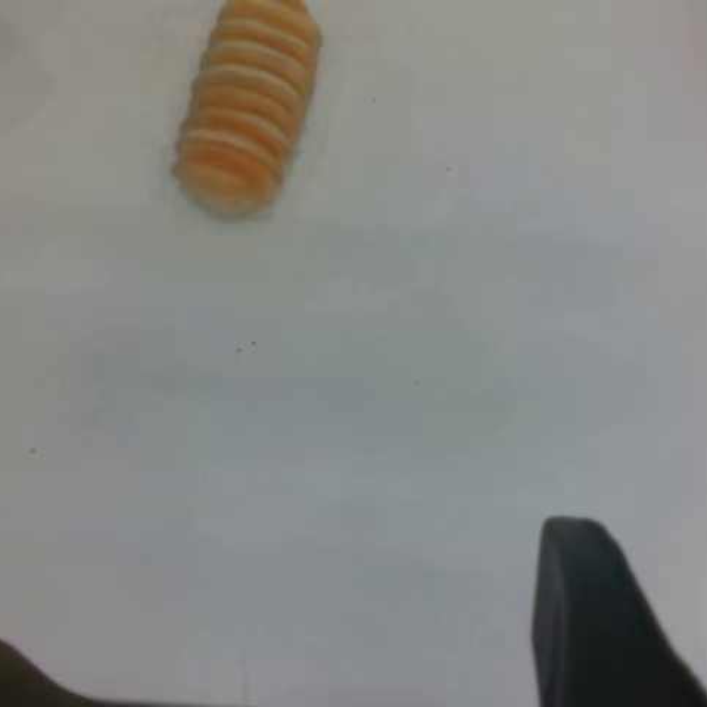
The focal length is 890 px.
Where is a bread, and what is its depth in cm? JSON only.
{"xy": [246, 105], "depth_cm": 48.3}
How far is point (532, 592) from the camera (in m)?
0.42
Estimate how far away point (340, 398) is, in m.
0.46
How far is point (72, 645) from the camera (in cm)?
40.4
